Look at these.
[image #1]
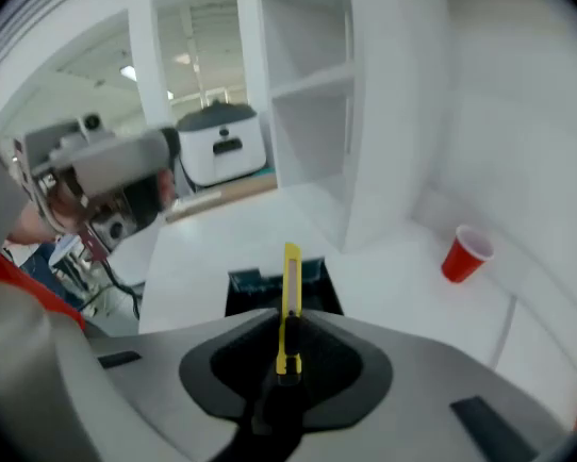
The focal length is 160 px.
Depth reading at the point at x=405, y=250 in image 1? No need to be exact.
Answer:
24 centimeters
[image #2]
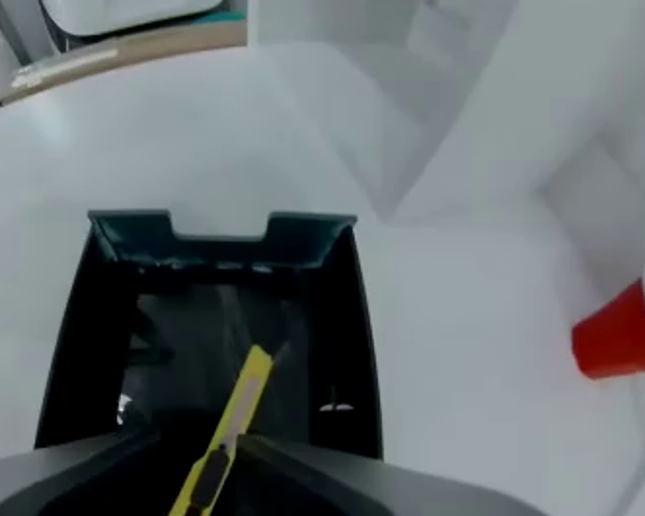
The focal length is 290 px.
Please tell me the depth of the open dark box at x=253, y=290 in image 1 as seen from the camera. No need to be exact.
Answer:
22 centimeters
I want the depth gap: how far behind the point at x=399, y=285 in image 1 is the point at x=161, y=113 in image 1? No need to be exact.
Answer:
75 centimeters
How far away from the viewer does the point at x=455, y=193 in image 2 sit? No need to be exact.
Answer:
23 centimeters
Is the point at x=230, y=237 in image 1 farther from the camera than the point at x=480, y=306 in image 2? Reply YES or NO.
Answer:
YES
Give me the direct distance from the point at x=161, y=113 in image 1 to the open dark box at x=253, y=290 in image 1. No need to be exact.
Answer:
163 centimeters
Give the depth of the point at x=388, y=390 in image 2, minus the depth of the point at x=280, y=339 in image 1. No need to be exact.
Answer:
5 centimeters
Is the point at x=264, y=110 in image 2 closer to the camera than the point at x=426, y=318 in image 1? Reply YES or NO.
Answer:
NO
